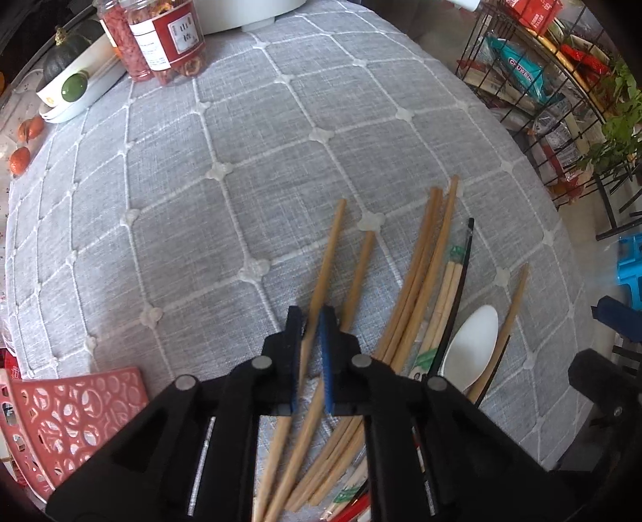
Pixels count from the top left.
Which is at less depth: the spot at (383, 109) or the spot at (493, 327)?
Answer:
the spot at (493, 327)
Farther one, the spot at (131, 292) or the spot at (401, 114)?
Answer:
the spot at (401, 114)
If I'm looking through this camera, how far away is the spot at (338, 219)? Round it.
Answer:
about 14 cm
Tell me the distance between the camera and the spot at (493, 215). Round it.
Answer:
about 14 cm
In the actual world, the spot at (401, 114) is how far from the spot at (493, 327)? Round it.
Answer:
about 16 cm
